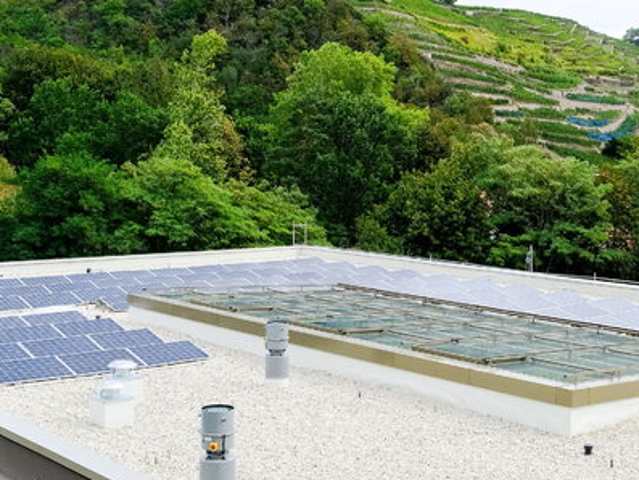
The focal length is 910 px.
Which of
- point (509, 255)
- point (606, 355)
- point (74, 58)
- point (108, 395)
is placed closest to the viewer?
point (108, 395)

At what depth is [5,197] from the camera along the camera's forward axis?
53952 mm

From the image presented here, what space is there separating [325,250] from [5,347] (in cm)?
1693

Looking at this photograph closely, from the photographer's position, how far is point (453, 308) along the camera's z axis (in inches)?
803

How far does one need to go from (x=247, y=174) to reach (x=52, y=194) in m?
19.8

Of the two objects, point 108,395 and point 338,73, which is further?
point 338,73

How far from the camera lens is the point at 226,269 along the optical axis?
88.5ft

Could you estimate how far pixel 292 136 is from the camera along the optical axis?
66518 millimetres

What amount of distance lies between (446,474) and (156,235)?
40.0m

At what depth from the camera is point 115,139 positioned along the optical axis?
62279 mm

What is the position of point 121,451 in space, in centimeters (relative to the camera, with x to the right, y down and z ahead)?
(-239, 258, 1117)

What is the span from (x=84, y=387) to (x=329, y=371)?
3.94 m

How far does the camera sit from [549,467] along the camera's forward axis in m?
10.4

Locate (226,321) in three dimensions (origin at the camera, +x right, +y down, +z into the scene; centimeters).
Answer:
(-182, 160, 1798)

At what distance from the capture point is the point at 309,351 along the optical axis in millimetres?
15843

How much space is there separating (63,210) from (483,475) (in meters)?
40.1

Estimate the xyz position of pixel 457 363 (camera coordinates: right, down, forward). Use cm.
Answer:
(211, 187, 1363)

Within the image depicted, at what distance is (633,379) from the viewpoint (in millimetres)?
12842

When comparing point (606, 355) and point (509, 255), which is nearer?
point (606, 355)

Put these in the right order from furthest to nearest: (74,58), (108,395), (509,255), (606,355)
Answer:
(74,58) > (509,255) > (606,355) > (108,395)

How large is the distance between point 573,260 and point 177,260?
32027 mm

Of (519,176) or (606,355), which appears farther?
(519,176)

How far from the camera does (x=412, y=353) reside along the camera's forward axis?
14331mm
